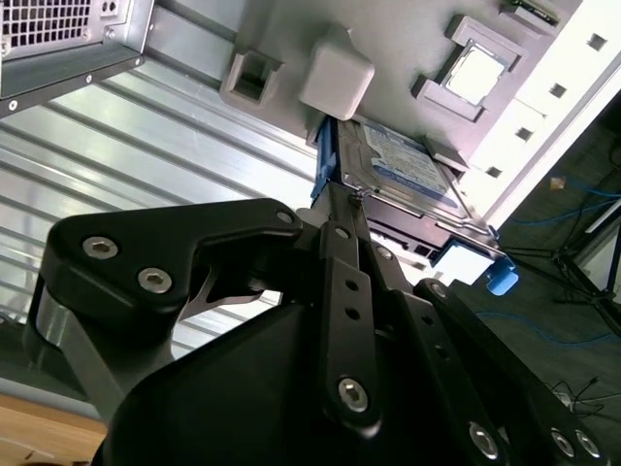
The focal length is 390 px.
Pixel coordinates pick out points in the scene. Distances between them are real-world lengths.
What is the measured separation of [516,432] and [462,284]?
1.440 meters

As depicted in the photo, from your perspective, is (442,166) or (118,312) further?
(442,166)

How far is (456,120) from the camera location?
313mm

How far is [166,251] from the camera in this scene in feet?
0.264

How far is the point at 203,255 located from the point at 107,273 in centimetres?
2.5

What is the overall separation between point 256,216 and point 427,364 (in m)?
0.058

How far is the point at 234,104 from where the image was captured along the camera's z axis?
314mm

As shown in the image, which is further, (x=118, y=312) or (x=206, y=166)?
(x=206, y=166)

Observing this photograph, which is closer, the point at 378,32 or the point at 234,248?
the point at 234,248

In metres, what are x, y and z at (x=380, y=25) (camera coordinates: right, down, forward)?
(0.053, -0.151, 0.281)

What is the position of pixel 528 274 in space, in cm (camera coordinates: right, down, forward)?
(78.5, 15.6, 136.6)

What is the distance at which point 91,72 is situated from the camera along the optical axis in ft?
0.763

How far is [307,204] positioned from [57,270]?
0.306m

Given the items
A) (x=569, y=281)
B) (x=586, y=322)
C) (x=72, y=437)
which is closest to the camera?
(x=72, y=437)

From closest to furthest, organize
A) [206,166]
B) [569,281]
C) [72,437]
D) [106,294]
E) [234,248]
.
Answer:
1. [106,294]
2. [234,248]
3. [206,166]
4. [72,437]
5. [569,281]

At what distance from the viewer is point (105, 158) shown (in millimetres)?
353

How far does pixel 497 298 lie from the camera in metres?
1.440

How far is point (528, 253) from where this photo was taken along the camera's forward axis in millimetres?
1298

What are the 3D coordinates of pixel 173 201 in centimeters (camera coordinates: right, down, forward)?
(-13.3, -2.9, 37.3)

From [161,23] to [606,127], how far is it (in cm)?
126.5

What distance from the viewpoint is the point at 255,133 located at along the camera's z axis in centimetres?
33.5

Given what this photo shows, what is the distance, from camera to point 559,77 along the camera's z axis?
0.986ft

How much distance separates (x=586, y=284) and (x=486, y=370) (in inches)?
48.23
